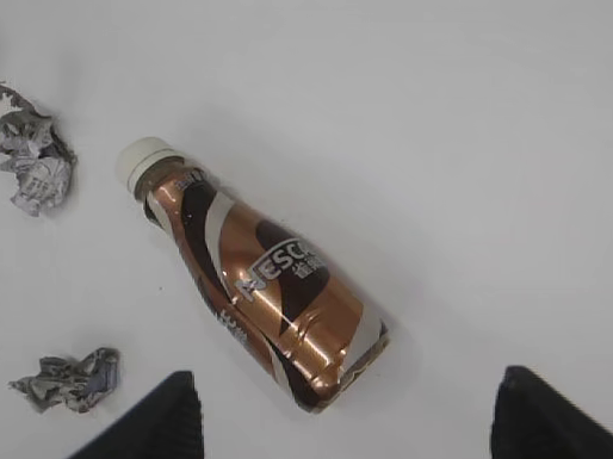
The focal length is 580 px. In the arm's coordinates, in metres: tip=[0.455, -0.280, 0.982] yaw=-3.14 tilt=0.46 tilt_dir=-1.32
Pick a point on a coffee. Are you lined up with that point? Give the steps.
Coffee: pixel (264, 287)
Where the gripper would land: (377, 325)
Gap right in the picture ≈ -0.052 m
Gap up in the picture ≈ 0.018 m
Picture right, in the arm's axes = (cos(yaw), sin(yaw)) = (cos(-3.14), sin(-3.14)) = (-1.000, -0.002)
Picture up, in the arm's axes = (-sin(yaw), cos(yaw)) = (0.002, -1.000)
Move = gap right × picture right + gap up × picture up = -0.052 × (-1.000, -0.002) + 0.018 × (0.002, -1.000) = (0.052, -0.018) m
Goal = tip + move = (0.455, -0.280) + (0.052, -0.018) = (0.507, -0.298) m
Length of the move = √(0.052² + (-0.018)²) = 0.055 m
Lined up (within 0.02 m)? 0.055 ≥ 0.02, so no
